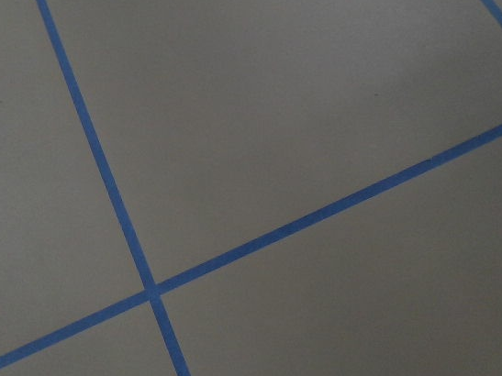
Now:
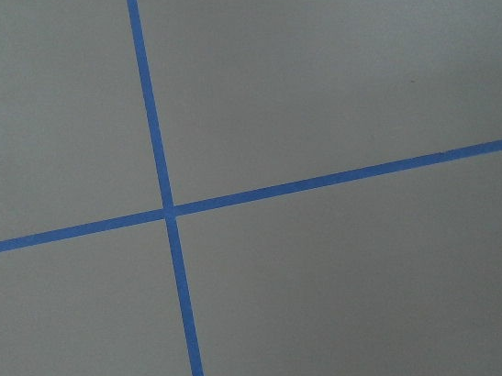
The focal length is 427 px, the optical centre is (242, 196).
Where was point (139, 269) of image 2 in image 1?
[132, 363]
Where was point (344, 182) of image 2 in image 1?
[331, 215]
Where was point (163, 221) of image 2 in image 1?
[148, 303]
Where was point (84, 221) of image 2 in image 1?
[65, 324]
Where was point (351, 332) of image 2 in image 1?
out of view
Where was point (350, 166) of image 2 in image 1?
[332, 197]
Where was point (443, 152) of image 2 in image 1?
[428, 159]
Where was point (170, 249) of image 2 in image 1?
[161, 334]
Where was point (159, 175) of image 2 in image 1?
[134, 255]
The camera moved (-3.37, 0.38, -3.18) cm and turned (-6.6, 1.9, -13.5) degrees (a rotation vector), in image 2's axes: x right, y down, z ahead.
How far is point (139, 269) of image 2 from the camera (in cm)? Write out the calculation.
Match in image 1: (132, 363)
Lens distortion: small
Without the rotation = (132, 363) rotated by (6.6, -1.9, 13.5) degrees = (91, 280)
Parallax in x = 91 - 139 = -48 px
Pixels from centre = 91 - 242 = -151 px
Depth = (focal length * move right - pixels from centre * move ahead) / parallax = (427 * (-3.37) - (-151) * (-3.18)) / (-48) = (-1438.99 - 480.18) / (-48) = -1919.17 / (-48) = 40.0 cm
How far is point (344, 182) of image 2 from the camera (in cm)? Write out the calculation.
Match in image 1: (331, 215)
Lens distortion: small
Without the rotation = (331, 215) rotated by (6.6, -1.9, 13.5) degrees = (315, 185)
Parallax in x = 315 - 344 = -29 px
Pixels from centre = 315 - 242 = 73 px
Depth = (focal length * move right - pixels from centre * move ahead) / parallax = (427 * (-3.37) - 73 * (-3.18)) / (-29) = (-1438.99 - (-232.14)) / (-29) = -1206.85 / (-29) = 41.6 cm
